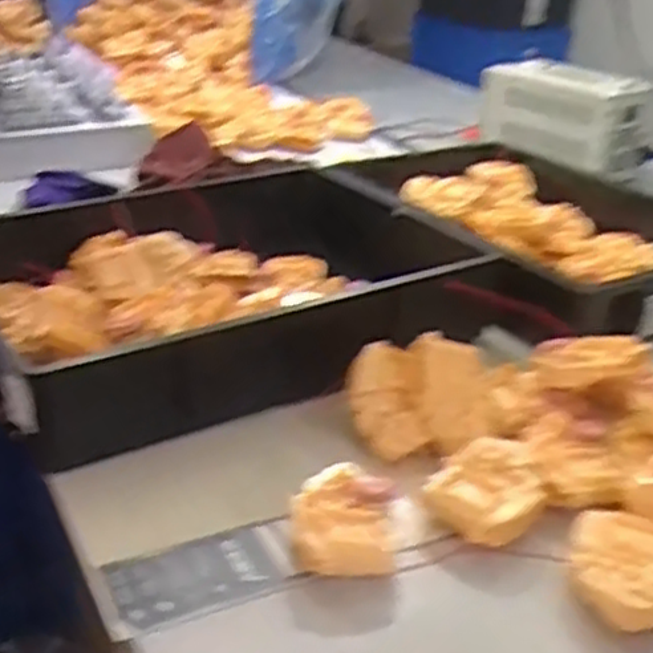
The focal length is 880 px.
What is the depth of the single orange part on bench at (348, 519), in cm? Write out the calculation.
Edge pixels: (342, 462), (342, 576)
True size ≈ 8.1 cm
Size in the image = 576 - 462 = 114 px
Distance from the camera = focal length · true size / size in the image = 880 · 8.1 / 114 = 62.5 cm
